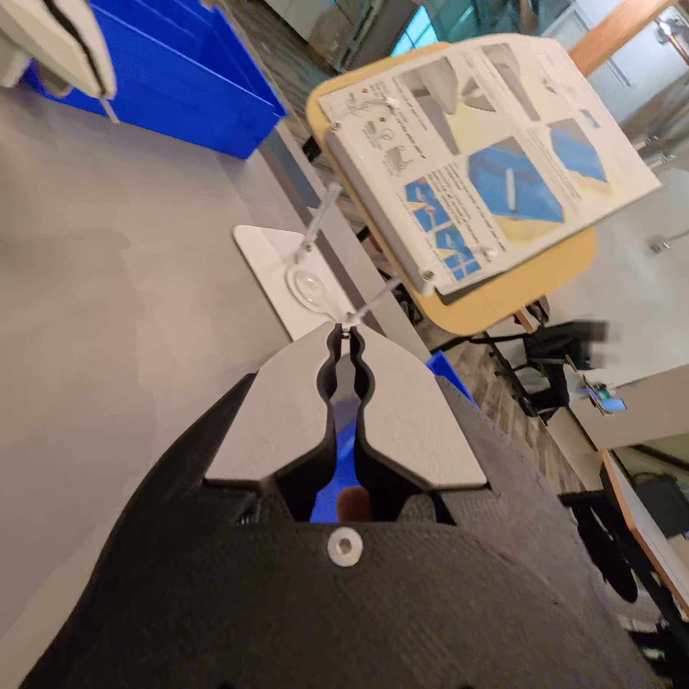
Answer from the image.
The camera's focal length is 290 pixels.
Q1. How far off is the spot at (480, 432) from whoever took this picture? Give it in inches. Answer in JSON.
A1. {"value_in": 3.0}

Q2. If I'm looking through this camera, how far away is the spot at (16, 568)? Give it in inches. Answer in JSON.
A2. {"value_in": 5.9}

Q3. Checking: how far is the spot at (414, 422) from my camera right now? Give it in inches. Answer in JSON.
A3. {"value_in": 3.1}

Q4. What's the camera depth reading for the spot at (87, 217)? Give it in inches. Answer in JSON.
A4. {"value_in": 10.3}

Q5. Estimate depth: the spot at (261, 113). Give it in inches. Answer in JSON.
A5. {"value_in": 16.7}

